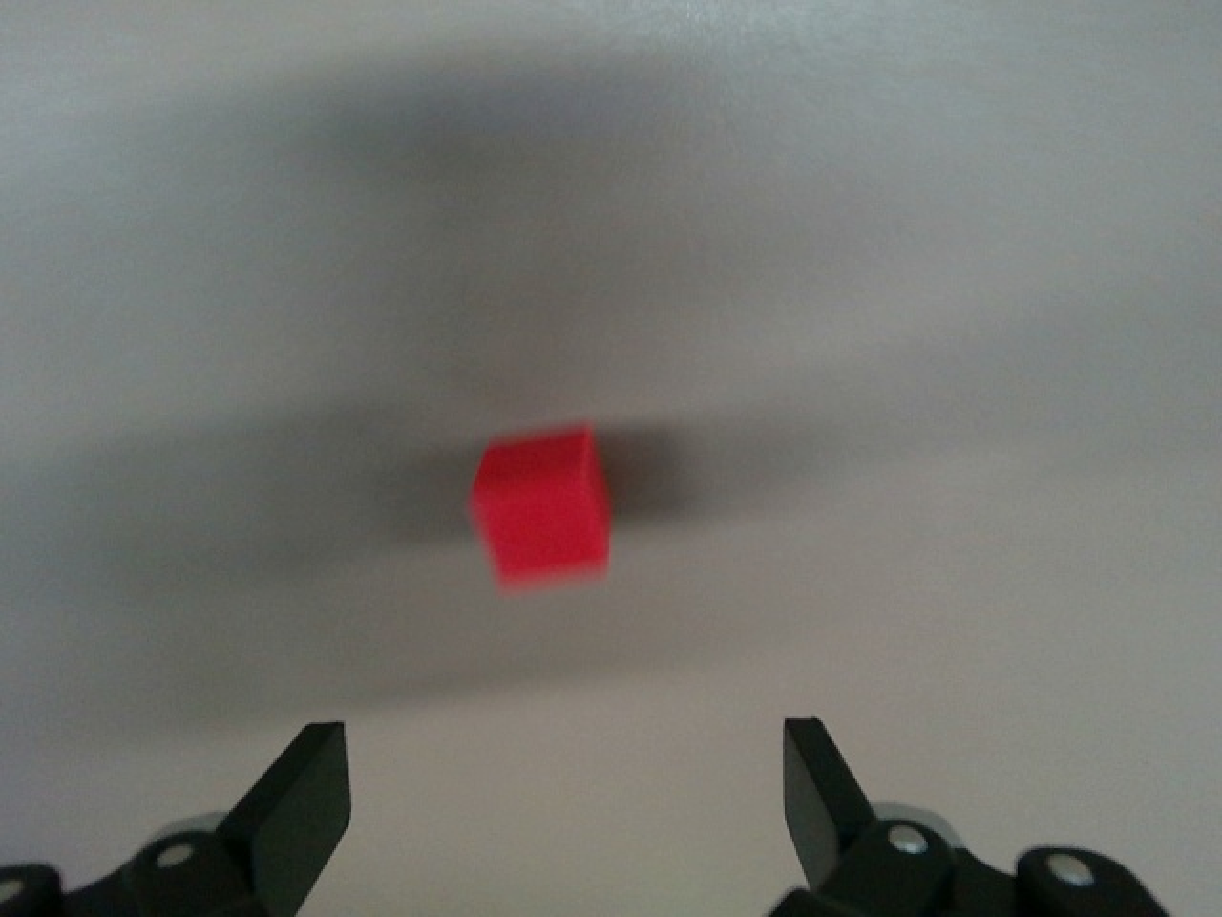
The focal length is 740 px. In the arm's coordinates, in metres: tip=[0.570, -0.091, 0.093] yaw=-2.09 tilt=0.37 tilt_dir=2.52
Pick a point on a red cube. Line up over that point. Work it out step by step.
Red cube: at (541, 505)
Going straight down, the gripper lands at: (586, 550)
Offset right in the image: about -0.013 m
Offset up in the image: about 0.017 m
Image right, in the arm's axes = (cos(yaw), sin(yaw)) = (cos(-2.09), sin(-2.09)) = (-0.496, -0.868)
Image up, in the arm's axes = (-sin(yaw), cos(yaw)) = (0.868, -0.496)
Move = offset right * image right + offset up * image up = -0.013 * (-0.496, -0.868) + 0.017 * (0.868, -0.496) = (0.021, 0.003) m
New position = tip + move = (0.570, -0.091) + (0.021, 0.003) = (0.591, -0.088) m
Distance to move = sqrt(0.021^2 + 0.003^2) = 0.021 m
Lined up already (within 0.02 m)? 0.021 >= 0.02, so no
